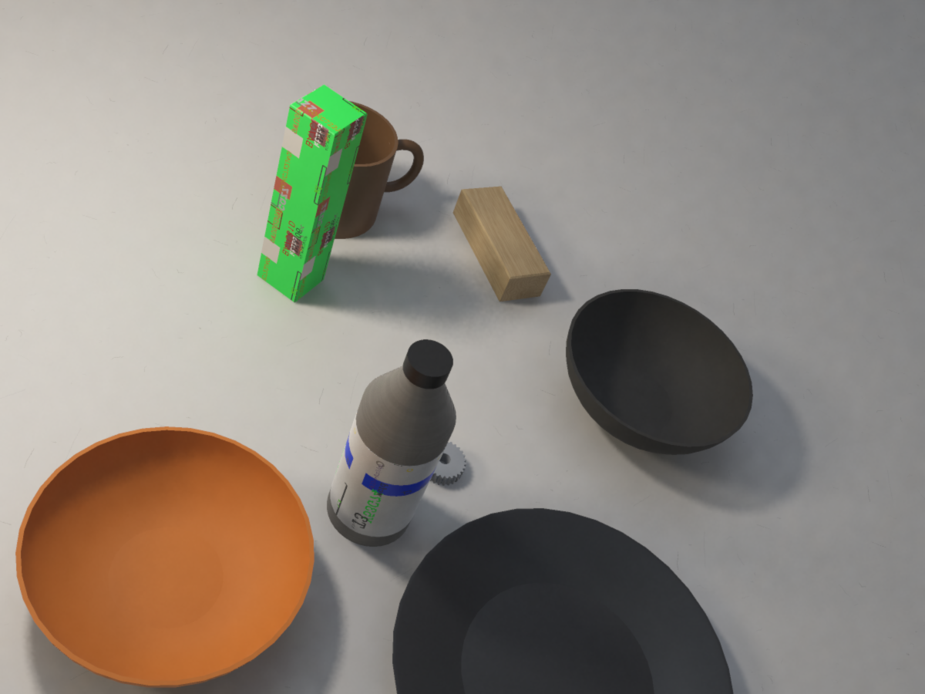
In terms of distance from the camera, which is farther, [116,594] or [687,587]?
[687,587]

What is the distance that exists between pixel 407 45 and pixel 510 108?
0.141 m

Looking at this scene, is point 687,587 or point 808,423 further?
point 808,423

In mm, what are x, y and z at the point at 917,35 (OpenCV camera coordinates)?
(677, -462, 1580)

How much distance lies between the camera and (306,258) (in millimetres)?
877

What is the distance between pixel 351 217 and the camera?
96.2 centimetres

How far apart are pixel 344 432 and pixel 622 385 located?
0.870 feet

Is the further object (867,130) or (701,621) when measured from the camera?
(867,130)

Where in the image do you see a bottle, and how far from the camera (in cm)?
(393, 447), 69.2 cm

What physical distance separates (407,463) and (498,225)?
1.180ft

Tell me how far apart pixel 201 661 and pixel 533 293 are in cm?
46.4

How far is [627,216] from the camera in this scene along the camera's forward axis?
3.669ft

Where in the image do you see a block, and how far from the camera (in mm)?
(501, 244), 985 mm

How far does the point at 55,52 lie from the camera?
1.034 meters

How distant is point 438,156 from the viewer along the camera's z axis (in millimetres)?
1095

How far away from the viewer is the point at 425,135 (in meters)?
1.111

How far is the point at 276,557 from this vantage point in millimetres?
740

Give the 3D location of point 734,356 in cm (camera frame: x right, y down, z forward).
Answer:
(24.2, 0.9, 94.8)

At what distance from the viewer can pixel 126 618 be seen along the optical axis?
0.699 m
